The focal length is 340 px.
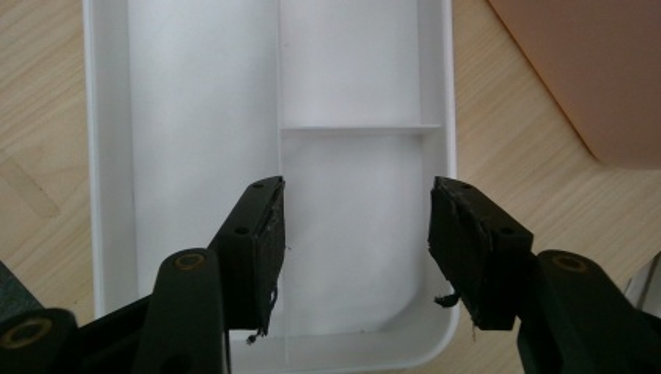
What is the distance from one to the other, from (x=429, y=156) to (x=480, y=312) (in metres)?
0.11

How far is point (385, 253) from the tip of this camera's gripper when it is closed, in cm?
7.4

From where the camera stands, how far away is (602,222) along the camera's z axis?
19.1 cm

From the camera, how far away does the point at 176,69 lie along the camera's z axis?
169 millimetres

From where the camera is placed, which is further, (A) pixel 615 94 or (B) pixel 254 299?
(A) pixel 615 94

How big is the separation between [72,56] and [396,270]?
0.20 metres

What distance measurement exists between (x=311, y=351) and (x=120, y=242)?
103mm

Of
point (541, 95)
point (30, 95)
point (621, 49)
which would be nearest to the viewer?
point (621, 49)

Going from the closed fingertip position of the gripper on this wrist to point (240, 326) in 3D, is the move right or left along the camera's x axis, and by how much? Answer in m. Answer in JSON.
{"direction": "left", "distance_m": 0.030}

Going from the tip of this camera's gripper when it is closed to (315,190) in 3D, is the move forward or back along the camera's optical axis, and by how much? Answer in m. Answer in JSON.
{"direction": "forward", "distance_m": 0.063}

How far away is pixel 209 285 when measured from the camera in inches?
2.45

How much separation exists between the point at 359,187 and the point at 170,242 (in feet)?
0.33

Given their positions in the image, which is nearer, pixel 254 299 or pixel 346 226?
pixel 254 299

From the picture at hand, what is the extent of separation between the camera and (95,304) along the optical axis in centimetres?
14.1

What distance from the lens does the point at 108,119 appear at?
14.9cm

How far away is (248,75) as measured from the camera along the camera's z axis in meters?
0.17

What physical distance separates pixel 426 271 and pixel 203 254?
0.455 ft

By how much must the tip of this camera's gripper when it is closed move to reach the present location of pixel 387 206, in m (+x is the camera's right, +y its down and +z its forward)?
(0.021, 0.003, 0.066)

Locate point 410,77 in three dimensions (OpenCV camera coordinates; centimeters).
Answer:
(4.3, -5.9, 18.0)

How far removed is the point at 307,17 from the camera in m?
0.17

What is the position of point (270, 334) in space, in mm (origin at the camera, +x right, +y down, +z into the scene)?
(-31, 76, 175)

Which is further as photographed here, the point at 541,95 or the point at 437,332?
the point at 541,95

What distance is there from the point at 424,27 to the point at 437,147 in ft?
0.22

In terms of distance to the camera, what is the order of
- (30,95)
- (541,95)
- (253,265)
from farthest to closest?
(541,95) → (30,95) → (253,265)

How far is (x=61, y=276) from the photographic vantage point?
0.544 feet

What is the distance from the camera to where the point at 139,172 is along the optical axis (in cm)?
16.8

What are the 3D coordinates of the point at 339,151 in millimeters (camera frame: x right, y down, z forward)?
(4, -18, 177)
